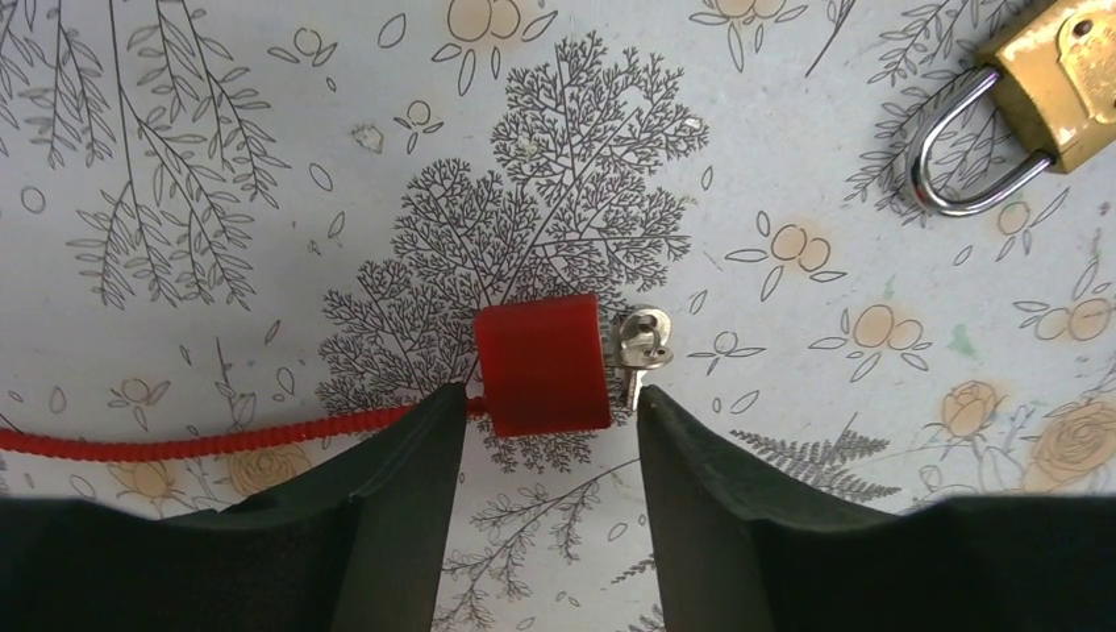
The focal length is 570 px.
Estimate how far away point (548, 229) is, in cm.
14.6
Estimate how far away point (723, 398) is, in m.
0.165
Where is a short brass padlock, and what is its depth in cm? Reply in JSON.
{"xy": [1048, 62], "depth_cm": 12.2}
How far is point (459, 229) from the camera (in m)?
0.145
